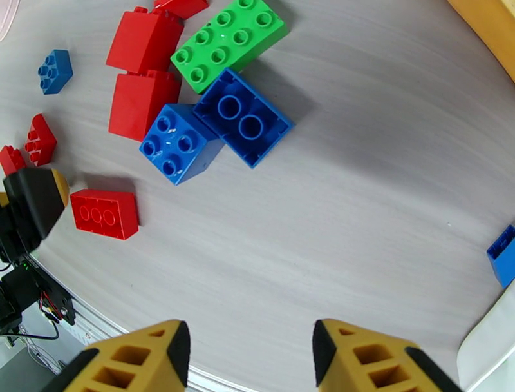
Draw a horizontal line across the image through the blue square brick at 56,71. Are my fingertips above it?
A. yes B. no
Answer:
B
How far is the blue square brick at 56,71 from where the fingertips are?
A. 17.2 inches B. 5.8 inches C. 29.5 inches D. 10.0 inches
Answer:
D
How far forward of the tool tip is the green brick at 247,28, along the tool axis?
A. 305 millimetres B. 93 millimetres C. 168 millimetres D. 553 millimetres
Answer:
B
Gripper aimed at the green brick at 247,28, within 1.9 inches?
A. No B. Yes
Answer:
A
